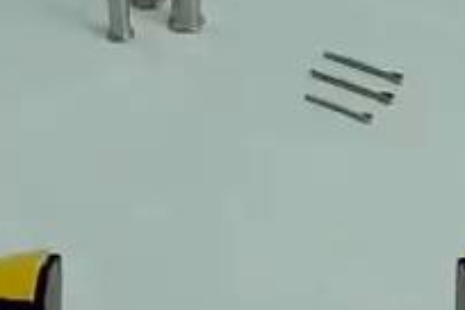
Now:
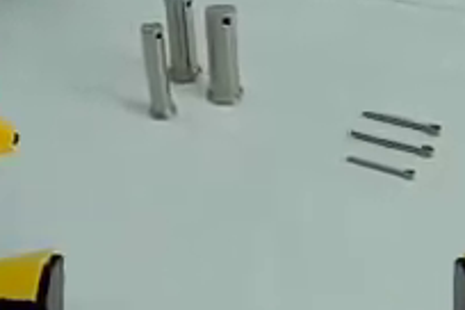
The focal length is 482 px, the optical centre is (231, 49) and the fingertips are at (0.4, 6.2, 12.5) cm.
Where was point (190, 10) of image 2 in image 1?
out of view
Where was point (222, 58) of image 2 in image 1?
out of view
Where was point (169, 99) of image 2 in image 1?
[128, 22]
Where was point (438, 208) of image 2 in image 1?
[399, 158]
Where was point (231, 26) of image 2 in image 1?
out of view
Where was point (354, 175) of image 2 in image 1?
[313, 115]
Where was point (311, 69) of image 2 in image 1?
[276, 6]
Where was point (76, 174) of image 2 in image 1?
[26, 93]
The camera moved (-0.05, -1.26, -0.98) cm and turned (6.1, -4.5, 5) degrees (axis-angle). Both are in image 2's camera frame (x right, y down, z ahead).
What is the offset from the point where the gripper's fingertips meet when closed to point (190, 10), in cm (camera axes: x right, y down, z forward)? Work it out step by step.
In image 1: out of view, so can't triangulate
Estimated depth ≈ 34.1 cm
Right of the camera = (x - centre x) × depth / focal length = (190 - 231) × 34.1 / 482 = -2.9 cm
Down from the camera = (y - centre y) × depth / focal length = (10 - 49) × 34.1 / 482 = -2.8 cm
From the fingertips = (right, down, depth) - fingertips = (-2.9, -2.8, 34.1) - (0.4, 6.2, 12.5) = (-3.3, -9.0, 21.6) cm
Between the fingers? no
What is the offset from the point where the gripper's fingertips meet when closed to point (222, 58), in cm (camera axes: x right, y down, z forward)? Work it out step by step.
In image 1: out of view, so can't triangulate
Estimated depth ≈ 31.5 cm
Right of the camera = (x - centre x) × depth / focal length = (222 - 231) × 31.5 / 482 = -0.6 cm
Down from the camera = (y - centre y) × depth / focal length = (58 - 49) × 31.5 / 482 = 0.6 cm
From the fingertips = (right, down, depth) - fingertips = (-0.6, 0.6, 31.5) - (0.4, 6.2, 12.5) = (-1.0, -5.6, 19.0) cm
Between the fingers? no
